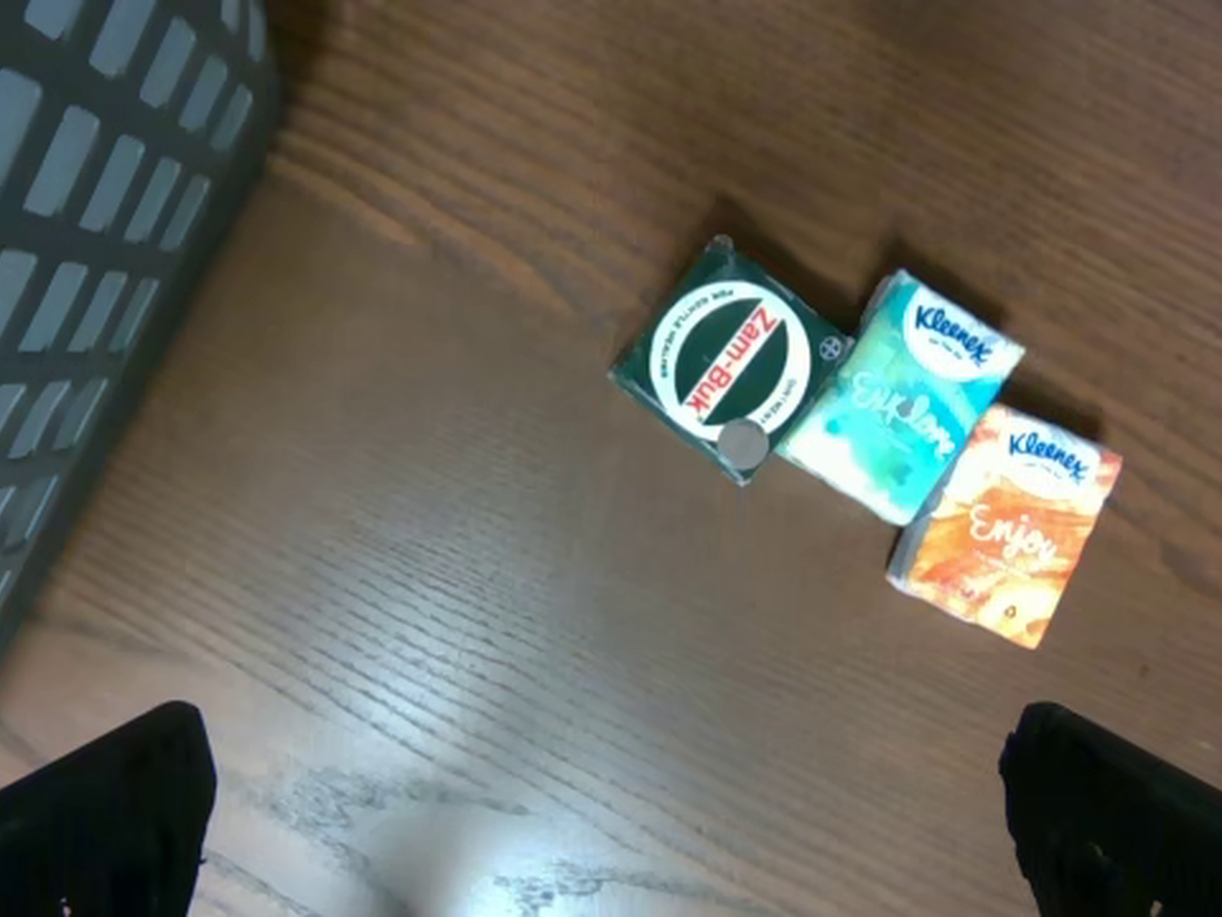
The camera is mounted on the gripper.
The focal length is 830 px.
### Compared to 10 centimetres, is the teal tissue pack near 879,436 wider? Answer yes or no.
no

